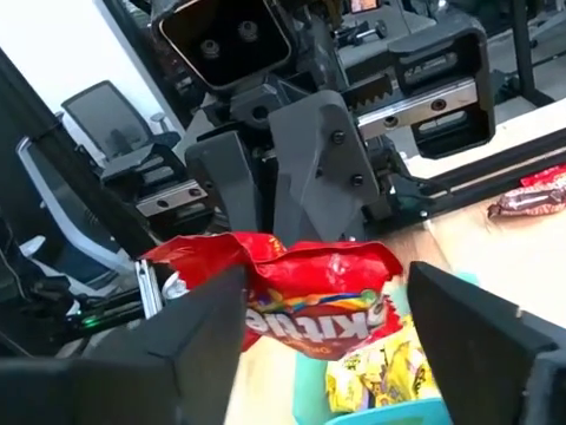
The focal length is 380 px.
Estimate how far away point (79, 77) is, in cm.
311.0
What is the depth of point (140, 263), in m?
0.601
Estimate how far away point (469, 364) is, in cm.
7.5
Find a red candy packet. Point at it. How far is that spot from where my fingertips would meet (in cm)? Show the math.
Where the fingertips would meet: at (334, 277), depth ~ 10.9 cm
Red candy packet: at (320, 307), depth ~ 10.4 cm
Ahead = object depth - fingertip depth = 10.4 - 10.9 = -0.5 cm
Right of the fingertips ~ -0.4 cm
Down from the fingertips ~ 0.7 cm
Total distance = sqrt(ahead**2 + right**2 + down**2) = sqrt((-0.5)**2 + (-0.4)**2 + 0.7**2) = 0.9 cm
